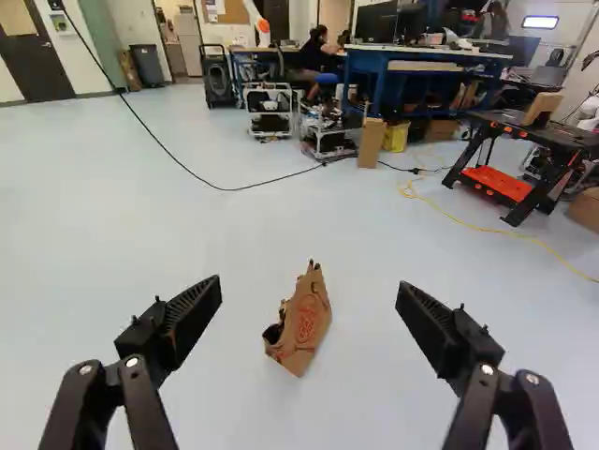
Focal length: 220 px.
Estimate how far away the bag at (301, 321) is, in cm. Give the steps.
Physical size ≈ 33.1 cm
Endpoints: (279, 363), (324, 282)
Size in the image = √((324 − 279)² + (363 − 282)²) = 93 px
Depth = focal length × physical size ÷ size in the image = 220 × 33.1 ÷ 93 = 78.3 cm
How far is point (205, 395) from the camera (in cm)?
82.3
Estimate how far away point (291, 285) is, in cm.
119.1
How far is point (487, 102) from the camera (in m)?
2.81
